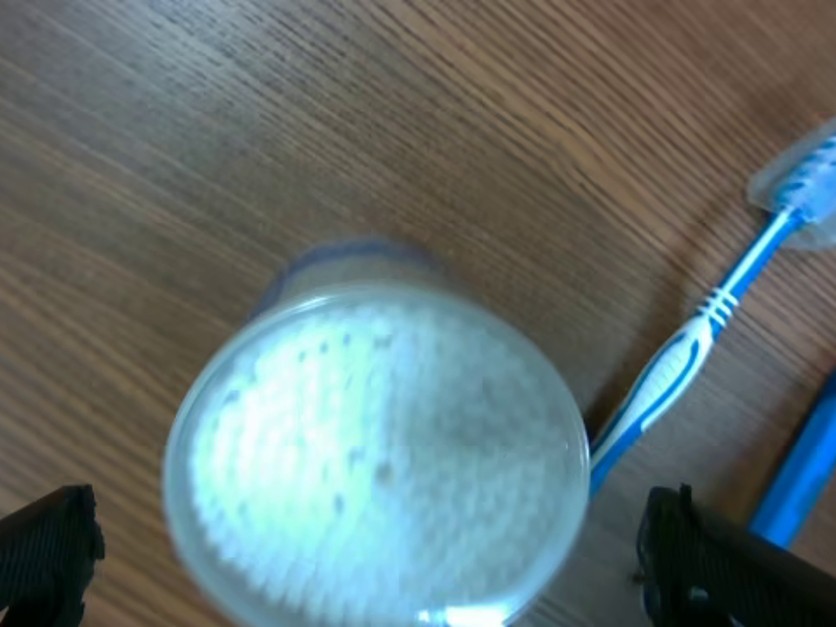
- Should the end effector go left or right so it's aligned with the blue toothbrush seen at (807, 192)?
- right
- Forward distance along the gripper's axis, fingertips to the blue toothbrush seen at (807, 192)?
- 8.8 cm
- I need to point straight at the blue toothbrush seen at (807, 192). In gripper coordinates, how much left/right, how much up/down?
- 12.4 cm to the right, 3.4 cm up
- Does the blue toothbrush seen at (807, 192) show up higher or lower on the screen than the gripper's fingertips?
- higher
